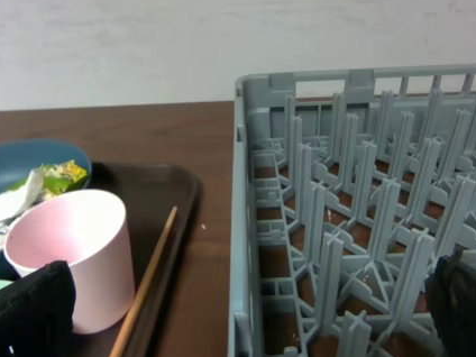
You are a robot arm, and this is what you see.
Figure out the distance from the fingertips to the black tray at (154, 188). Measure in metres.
approx. 0.337 m
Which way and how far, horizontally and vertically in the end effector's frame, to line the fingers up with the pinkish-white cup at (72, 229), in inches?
5.2 in left, 3.6 in down
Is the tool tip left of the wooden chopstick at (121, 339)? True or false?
false
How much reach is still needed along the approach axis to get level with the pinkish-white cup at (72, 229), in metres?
approx. 0.155 m
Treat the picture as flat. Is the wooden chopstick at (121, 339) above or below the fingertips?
below
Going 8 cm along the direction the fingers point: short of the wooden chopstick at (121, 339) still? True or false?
true
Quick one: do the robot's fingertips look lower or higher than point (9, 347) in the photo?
higher
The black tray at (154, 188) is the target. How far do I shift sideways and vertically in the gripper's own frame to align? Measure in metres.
0.105 m left, 0.132 m down
